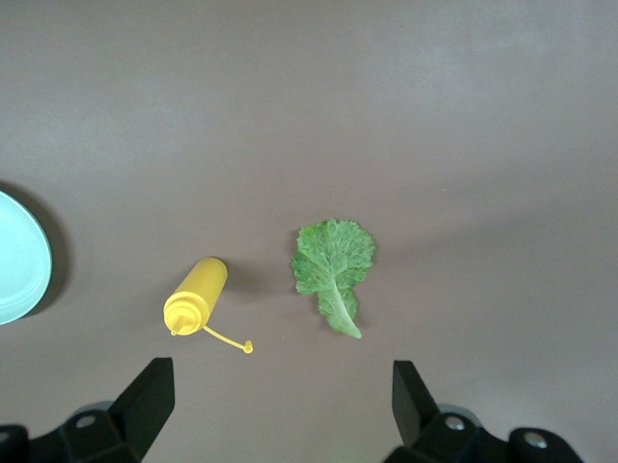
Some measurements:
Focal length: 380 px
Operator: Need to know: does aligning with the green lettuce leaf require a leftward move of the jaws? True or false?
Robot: false
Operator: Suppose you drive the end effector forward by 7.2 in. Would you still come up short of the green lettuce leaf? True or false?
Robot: true
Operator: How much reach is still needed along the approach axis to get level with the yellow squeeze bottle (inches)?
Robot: The yellow squeeze bottle is 9.0 in ahead.
